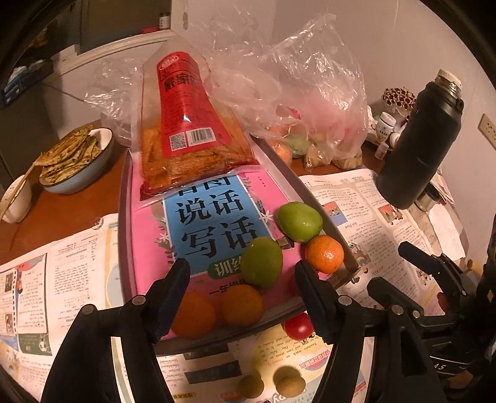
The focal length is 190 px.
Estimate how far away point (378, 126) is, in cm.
40.6
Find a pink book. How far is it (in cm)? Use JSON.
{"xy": [149, 236], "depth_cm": 20.3}
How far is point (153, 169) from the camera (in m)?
0.234
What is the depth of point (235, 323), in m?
0.136
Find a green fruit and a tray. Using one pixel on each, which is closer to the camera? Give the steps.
Green fruit: at (262, 262), depth ≈ 16.1 cm
Tray: at (122, 217), depth ≈ 19.1 cm
Comparison: 16.1 < 19.1
Closer to the camera: green fruit
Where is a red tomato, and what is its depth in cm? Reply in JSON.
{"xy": [299, 325], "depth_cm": 14.3}
